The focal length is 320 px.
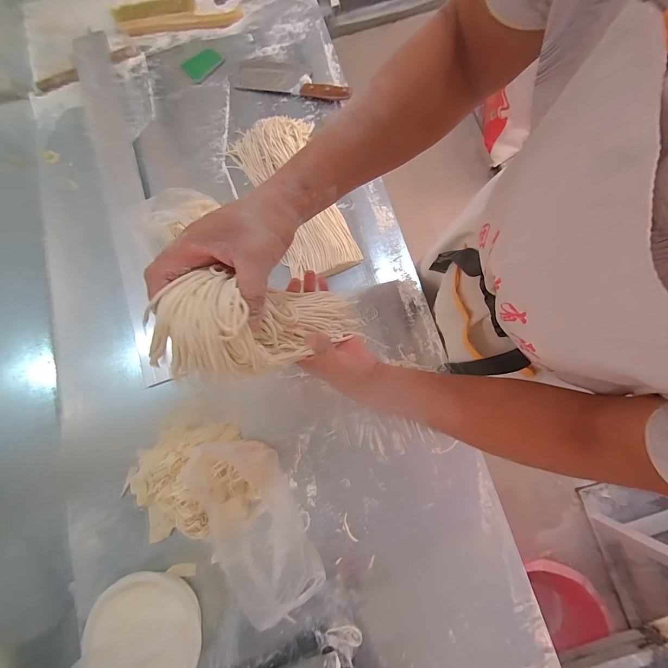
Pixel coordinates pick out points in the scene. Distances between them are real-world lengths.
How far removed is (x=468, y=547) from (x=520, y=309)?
1.580 ft

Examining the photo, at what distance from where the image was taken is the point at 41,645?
1.828 ft

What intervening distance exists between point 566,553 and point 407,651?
3.385 feet

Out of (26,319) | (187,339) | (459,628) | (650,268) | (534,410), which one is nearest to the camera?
(650,268)

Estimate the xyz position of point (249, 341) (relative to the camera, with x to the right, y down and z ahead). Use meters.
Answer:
(-0.075, 0.006, 0.284)

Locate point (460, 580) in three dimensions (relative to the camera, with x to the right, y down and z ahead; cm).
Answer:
(21.7, 42.5, 55.7)

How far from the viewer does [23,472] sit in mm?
642

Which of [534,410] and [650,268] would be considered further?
[534,410]

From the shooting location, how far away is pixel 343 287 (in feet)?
2.249

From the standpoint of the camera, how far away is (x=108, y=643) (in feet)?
1.715

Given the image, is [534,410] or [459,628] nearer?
[534,410]

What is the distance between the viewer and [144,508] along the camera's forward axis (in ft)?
2.041

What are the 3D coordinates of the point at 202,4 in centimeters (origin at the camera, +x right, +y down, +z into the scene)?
(-37.5, -94.3, 92.6)

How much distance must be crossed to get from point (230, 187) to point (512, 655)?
106.0 cm

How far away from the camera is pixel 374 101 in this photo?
1.018 ft

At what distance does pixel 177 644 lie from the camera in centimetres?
52.4

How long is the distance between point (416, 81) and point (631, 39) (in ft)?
0.581

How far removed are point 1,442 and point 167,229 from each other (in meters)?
0.527

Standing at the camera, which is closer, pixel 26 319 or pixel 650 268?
pixel 650 268

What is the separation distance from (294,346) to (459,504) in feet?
1.466

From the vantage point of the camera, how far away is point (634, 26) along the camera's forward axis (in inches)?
7.00

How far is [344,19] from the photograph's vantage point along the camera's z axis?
2.085 metres

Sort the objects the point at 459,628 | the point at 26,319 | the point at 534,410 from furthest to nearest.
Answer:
the point at 26,319 → the point at 459,628 → the point at 534,410
